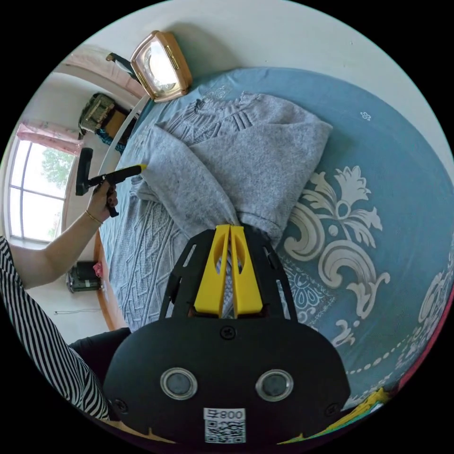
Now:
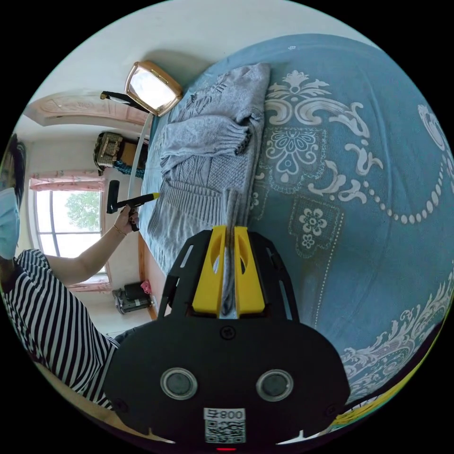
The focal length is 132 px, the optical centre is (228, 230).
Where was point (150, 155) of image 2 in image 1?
[129, 146]
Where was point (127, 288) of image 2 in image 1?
[79, 265]
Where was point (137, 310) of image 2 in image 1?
[86, 291]
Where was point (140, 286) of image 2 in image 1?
[92, 267]
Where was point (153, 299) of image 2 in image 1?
[103, 284]
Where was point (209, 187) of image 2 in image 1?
hidden
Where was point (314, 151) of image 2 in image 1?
[309, 312]
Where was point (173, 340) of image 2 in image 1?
on the gripper
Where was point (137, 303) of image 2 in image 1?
[87, 284]
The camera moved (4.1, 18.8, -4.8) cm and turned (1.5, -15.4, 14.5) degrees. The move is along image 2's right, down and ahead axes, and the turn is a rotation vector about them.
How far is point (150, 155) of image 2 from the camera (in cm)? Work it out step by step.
Match in image 1: (129, 146)
Lens distortion: too large to triangulate
Estimated depth ≈ 69.9 cm
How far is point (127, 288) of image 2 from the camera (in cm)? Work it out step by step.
Match in image 1: (79, 265)
Lens distortion: too large to triangulate
Estimated depth ≈ 269.8 cm
